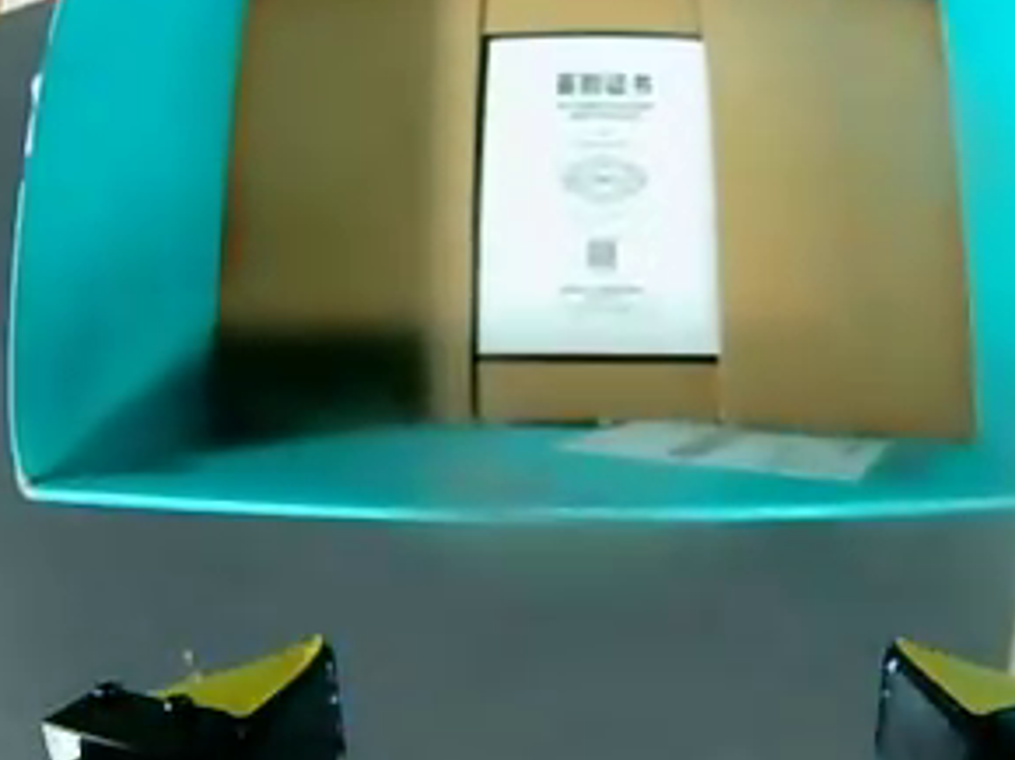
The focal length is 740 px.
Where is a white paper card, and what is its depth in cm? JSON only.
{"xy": [600, 267], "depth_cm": 34.6}
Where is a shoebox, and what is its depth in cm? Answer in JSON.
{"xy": [638, 162], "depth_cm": 34.5}
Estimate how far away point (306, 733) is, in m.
0.09
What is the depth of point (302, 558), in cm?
34.7
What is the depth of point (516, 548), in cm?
34.9
